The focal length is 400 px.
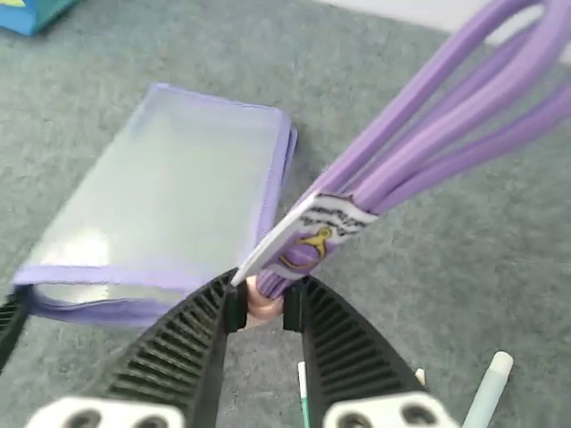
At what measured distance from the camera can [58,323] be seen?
0.288 meters

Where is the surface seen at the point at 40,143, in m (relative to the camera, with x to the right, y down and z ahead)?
(-0.222, -0.063, 0.354)

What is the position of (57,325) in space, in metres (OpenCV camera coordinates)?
(-0.168, 0.079, 0.287)

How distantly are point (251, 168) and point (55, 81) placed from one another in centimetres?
23.0

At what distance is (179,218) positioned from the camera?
0.890 ft

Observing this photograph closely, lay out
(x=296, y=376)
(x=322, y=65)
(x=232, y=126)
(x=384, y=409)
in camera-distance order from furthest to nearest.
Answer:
(x=322, y=65)
(x=232, y=126)
(x=296, y=376)
(x=384, y=409)

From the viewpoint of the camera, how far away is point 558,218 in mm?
304

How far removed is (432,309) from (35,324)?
0.282 metres

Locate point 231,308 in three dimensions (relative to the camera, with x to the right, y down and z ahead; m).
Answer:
(-0.018, 0.027, 0.118)

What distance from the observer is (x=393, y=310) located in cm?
28.1

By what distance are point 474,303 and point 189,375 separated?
0.803 ft

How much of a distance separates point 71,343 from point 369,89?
12.33 inches

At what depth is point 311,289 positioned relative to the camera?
0.122 metres

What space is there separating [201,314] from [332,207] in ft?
0.153

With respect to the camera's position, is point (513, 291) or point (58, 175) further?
point (58, 175)

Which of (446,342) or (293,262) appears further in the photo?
(446,342)

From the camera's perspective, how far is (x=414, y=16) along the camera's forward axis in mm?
391

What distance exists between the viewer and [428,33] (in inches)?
15.33

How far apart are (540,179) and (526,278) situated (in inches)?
3.34

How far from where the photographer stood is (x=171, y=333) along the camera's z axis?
0.097m

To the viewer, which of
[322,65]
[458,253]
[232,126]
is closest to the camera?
[458,253]

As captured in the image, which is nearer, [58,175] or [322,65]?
[58,175]

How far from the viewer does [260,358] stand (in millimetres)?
272
